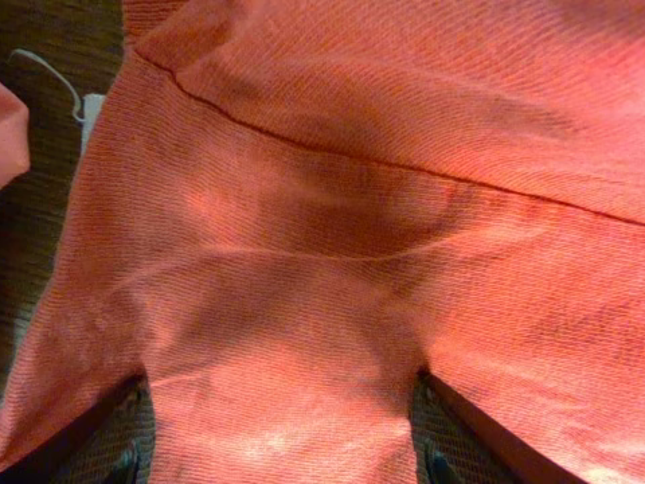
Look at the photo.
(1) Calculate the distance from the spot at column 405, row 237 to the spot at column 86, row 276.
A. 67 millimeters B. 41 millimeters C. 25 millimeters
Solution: A
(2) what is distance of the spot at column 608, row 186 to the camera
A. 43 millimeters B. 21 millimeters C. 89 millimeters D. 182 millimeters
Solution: C
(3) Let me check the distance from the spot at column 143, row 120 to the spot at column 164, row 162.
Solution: 9 millimeters
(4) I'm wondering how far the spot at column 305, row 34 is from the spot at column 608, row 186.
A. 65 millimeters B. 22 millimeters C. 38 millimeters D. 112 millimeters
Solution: A
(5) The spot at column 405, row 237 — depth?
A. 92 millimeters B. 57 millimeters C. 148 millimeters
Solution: A
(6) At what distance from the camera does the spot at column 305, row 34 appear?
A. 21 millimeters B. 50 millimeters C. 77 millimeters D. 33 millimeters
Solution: C
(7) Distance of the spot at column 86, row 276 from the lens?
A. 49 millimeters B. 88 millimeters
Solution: B
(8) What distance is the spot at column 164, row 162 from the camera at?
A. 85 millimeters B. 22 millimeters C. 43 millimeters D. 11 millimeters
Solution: A
